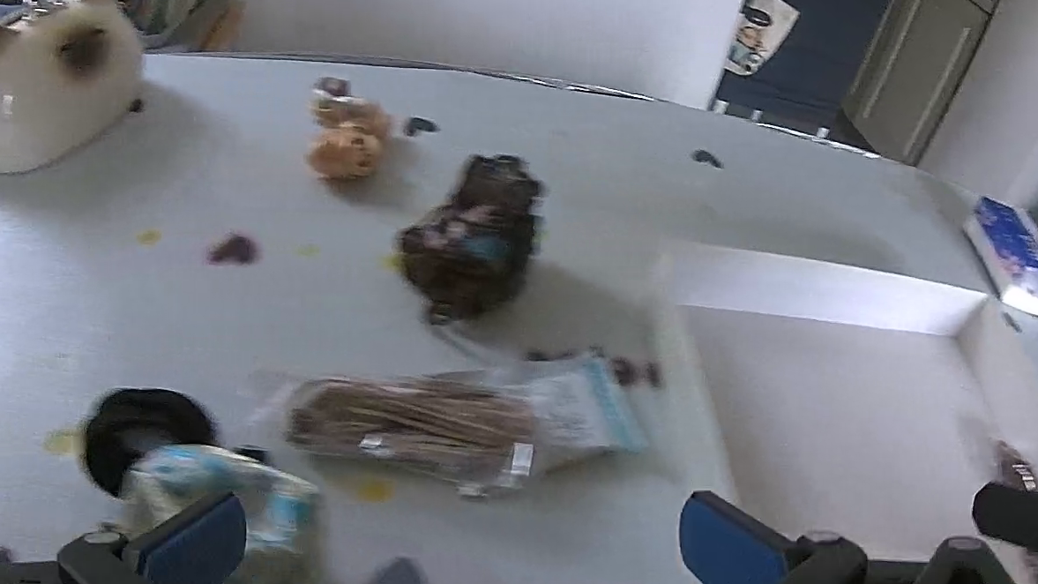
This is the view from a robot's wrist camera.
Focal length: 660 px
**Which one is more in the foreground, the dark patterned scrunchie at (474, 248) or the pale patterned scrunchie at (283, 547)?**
Pretty sure it's the pale patterned scrunchie.

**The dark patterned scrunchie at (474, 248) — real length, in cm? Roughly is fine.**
It's 9cm long.

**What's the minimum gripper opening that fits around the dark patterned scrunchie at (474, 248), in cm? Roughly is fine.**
I'd put it at 7cm.

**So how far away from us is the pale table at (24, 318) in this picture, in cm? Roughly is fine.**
That's 33cm.

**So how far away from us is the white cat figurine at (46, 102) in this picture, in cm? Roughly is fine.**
It's about 39cm away.

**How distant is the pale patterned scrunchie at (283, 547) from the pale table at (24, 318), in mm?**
That's roughly 246mm.

